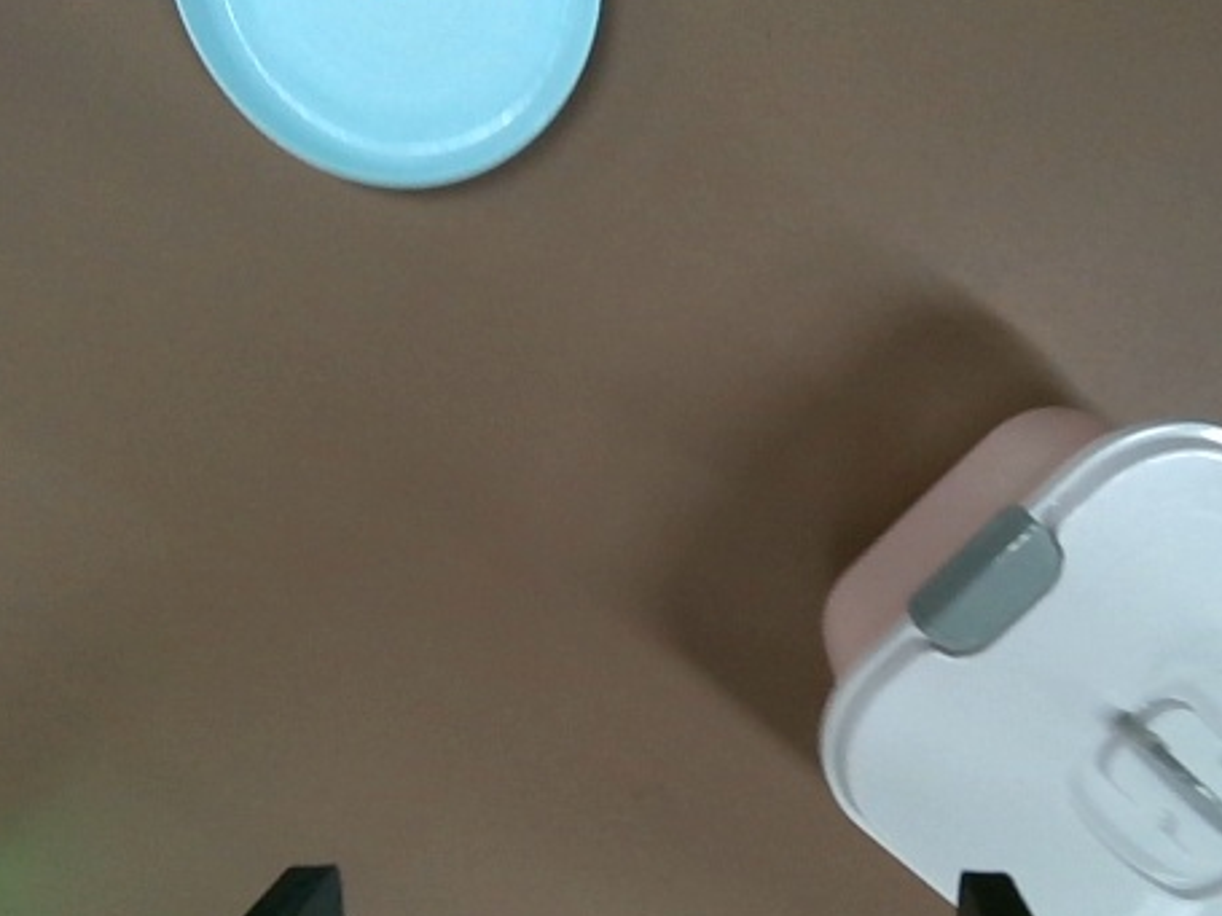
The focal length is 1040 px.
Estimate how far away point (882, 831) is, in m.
0.469
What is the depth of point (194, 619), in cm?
56.5
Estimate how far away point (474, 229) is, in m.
0.507
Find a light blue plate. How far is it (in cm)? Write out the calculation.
Pixel: (398, 25)
Edges: (189, 33), (592, 33)
Apparent size = 592 - 189 = 403 px
Real size ≈ 17.5 cm
Distance from the camera = focal length × real size / apparent size = 1040 × 17.5 / 403 = 45.2 cm
